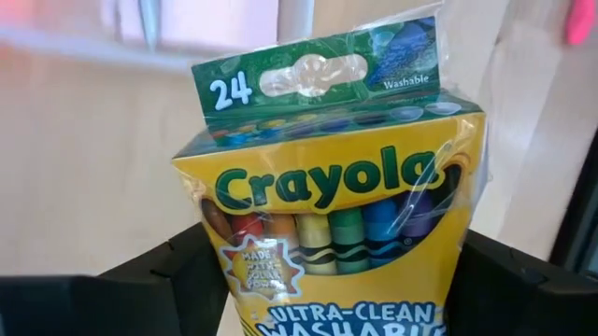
1. Roughly how far is the crayon box at (333, 187) from the spot at (118, 175) in the actual scene, in inches?
5.8 in
2. Quick one: depth of the spot at (231, 234), in inches?
3.0 in
3. Would you say the crayon box at (333, 187) lies more than 5 in from where the camera is? (Y/N)
N
4. How far apart are the spot at (231, 234) and the spot at (78, 105) in real space, point to point, in inches?
5.6 in
5. Can you tell me whether the spot at (272, 63) or the spot at (149, 19) is closer to the camera?
the spot at (272, 63)
6. Can you measure the spot at (150, 27) to the spot at (543, 270), in inches?
7.4 in
7. Tell me how far into the scene the spot at (150, 27) sits, measured from the camera. (in inches)
6.2 in
8. Tell me how far it is between the spot at (149, 19) and the spot at (272, 63). (in inches)
4.4 in
